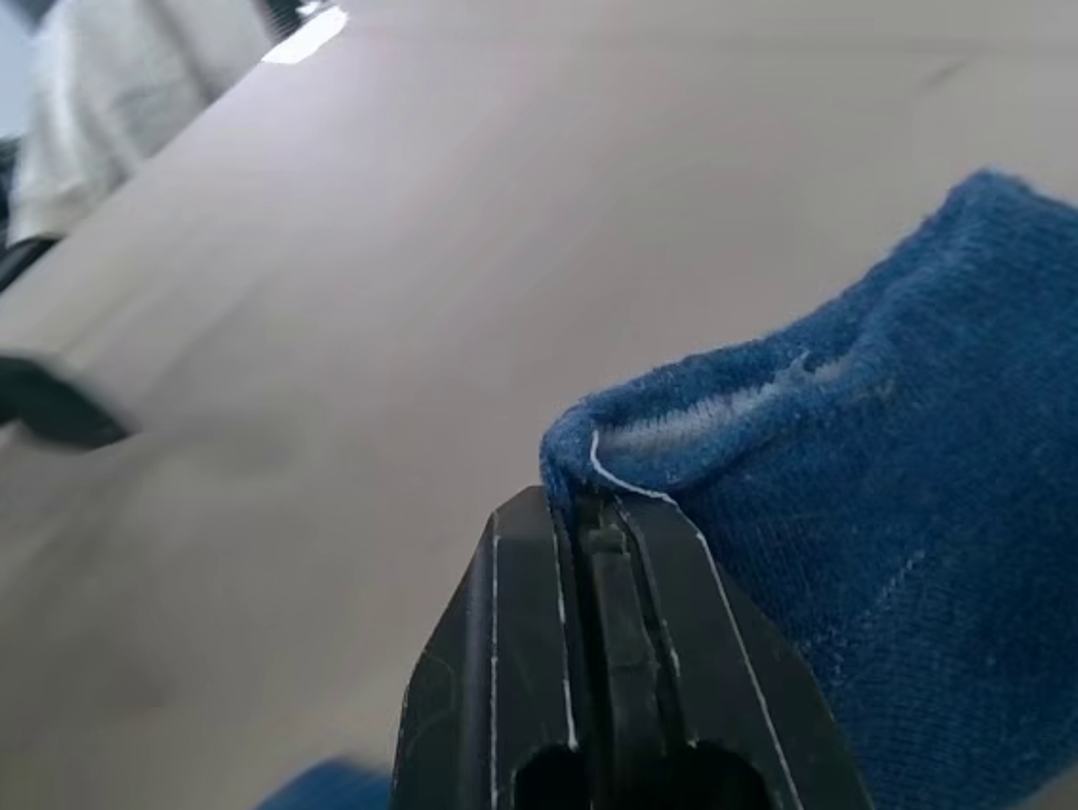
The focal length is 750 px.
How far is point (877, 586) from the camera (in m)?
0.088
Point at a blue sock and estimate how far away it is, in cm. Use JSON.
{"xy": [896, 465], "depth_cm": 9.3}
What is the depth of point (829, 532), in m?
0.090
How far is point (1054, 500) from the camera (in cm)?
8.8
